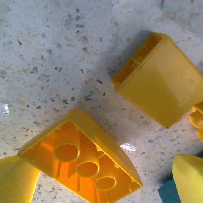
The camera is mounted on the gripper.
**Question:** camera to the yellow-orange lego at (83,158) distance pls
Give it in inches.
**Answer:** 3.0 inches

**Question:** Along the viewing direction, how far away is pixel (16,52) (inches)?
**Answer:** 3.0 inches

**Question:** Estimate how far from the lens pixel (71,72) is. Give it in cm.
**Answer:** 8.3 centimeters

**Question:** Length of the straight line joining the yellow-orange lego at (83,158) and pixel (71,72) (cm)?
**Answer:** 4.2 centimeters

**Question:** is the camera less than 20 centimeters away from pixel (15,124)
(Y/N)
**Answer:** Y

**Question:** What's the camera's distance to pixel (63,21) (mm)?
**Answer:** 73 millimeters

